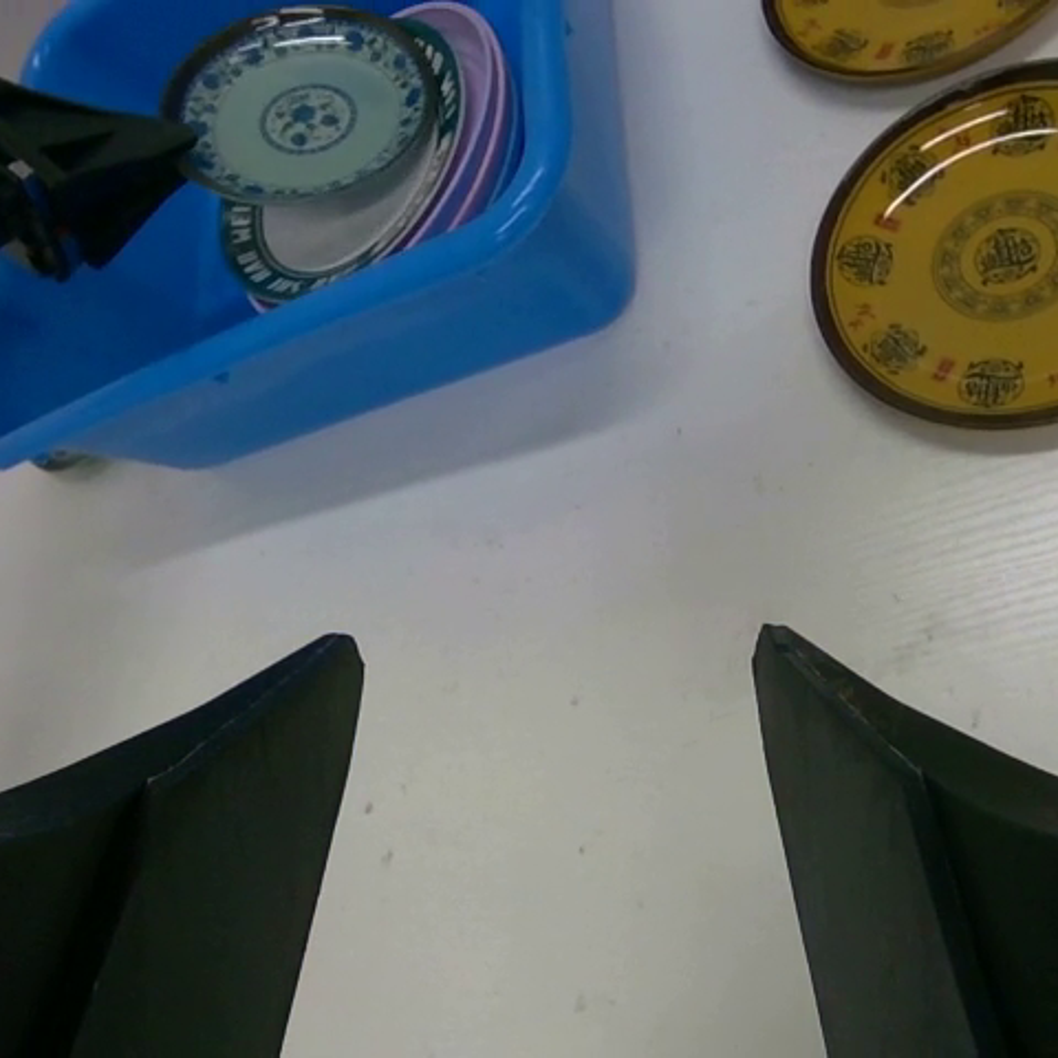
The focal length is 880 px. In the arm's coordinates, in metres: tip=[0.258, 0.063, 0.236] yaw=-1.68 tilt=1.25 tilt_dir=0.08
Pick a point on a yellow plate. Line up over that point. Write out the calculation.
Yellow plate: pixel (1034, 243)
Going straight down, the gripper lands at: (865, 744)
Gap right in the picture ≈ 0.088 m
Gap up in the picture ≈ 0.181 m
Picture right, in the arm's axes = (cos(yaw), sin(yaw)) = (cos(-1.68), sin(-1.68)) = (-0.109, -0.994)
Picture up, in the arm's axes = (-sin(yaw), cos(yaw)) = (0.994, -0.109)
Move = gap right × picture right + gap up × picture up = 0.088 × (-0.109, -0.994) + 0.181 × (0.994, -0.109) = (0.170, -0.107) m
Target = tip + move = (0.258, 0.063) + (0.170, -0.107) = (0.428, -0.044) m
Distance to move = √(0.170² + (-0.107)²) = 0.201 m
Lined up before moving (within 0.02 m)? 0.201 ≥ 0.02, so no
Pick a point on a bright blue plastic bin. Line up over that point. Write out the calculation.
Bright blue plastic bin: pixel (148, 402)
Going straight down, the gripper lands at: (865, 744)
Gap right in the picture ≈ -0.276 m
Gap up in the picture ≈ 0.159 m
Picture right, in the arm's axes = (cos(yaw), sin(yaw)) = (cos(-1.68), sin(-1.68)) = (-0.109, -0.994)
Picture up, in the arm's axes = (-sin(yaw), cos(yaw)) = (0.994, -0.109)
Move = gap right × picture right + gap up × picture up = -0.276 × (-0.109, -0.994) + 0.159 × (0.994, -0.109) = (0.188, 0.257) m
Target = tip + move = (0.258, 0.063) + (0.188, 0.257) = (0.446, 0.320) m
Distance to move = √(0.188² + 0.257²) = 0.318 m
Lined up before moving (within 0.02 m)? 0.318 ≥ 0.02, so no
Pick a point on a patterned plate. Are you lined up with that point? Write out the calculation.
Patterned plate: pixel (309, 100)
Going straight down, the gripper lands at: (865, 744)
Gap right in the picture ≈ -0.225 m
Gap up in the picture ≈ 0.334 m
Picture right, in the arm's axes = (cos(yaw), sin(yaw)) = (cos(-1.68), sin(-1.68)) = (-0.109, -0.994)
Picture up, in the arm's axes = (-sin(yaw), cos(yaw)) = (0.994, -0.109)
Move = gap right × picture right + gap up × picture up = -0.225 × (-0.109, -0.994) + 0.334 × (0.994, -0.109) = (0.357, 0.187) m
Target = tip + move = (0.258, 0.063) + (0.357, 0.187) = (0.615, 0.250) m
Distance to move = √(0.357² + 0.187²) = 0.403 m
Lined up (within 0.02 m)? 0.403 ≥ 0.02, so no
